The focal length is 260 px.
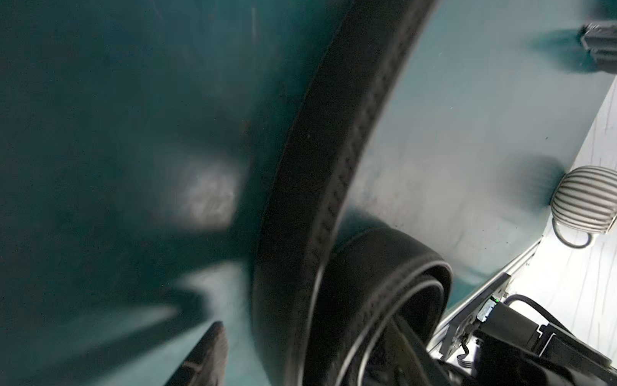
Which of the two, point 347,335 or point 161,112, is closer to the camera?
point 161,112

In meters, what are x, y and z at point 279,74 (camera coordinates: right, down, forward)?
(-0.009, -0.035, 0.081)

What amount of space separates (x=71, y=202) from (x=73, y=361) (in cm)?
4.7

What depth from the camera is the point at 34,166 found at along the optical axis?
53mm

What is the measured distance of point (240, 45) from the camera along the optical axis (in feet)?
0.233

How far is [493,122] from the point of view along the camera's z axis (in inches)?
6.85

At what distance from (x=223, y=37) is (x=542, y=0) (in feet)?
0.624

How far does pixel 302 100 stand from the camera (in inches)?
3.51

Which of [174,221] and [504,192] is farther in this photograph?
[504,192]

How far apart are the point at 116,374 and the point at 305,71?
11.3 cm

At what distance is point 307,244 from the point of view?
8.3 centimetres

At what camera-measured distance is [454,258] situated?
238mm

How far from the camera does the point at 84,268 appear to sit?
66mm

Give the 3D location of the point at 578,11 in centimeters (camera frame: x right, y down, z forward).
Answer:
(19.4, -12.2, 19.5)

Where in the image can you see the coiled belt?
(390, 265)

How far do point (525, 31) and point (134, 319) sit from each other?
23.2 cm

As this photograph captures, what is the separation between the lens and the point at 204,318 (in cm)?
9.6

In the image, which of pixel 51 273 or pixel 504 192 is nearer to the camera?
pixel 51 273
